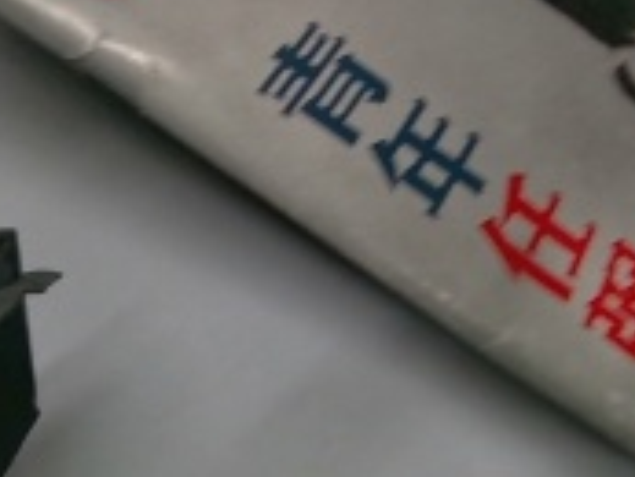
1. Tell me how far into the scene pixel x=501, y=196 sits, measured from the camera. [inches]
4.9 in
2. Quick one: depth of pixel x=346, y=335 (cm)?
12.2 cm
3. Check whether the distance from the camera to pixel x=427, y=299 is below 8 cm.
No
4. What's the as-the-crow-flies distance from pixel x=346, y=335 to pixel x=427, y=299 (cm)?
1.4 cm
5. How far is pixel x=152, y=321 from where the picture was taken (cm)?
11.7 cm
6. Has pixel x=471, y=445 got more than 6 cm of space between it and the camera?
Yes
